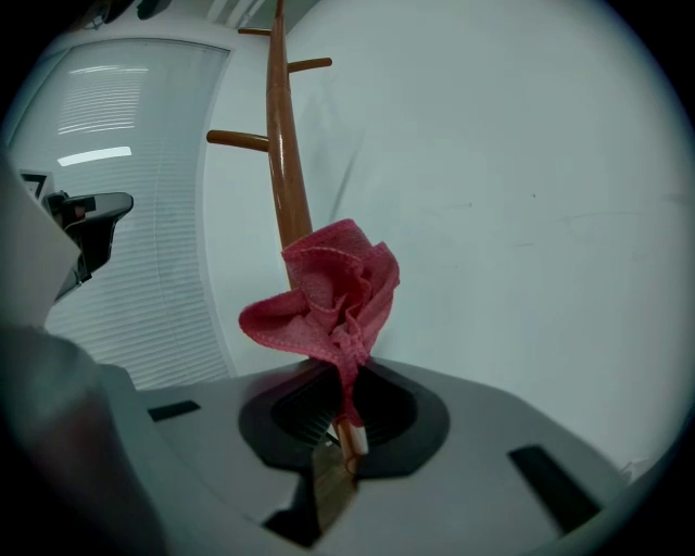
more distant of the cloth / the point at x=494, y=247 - the point at x=494, y=247
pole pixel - x=286, y=163
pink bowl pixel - not in view
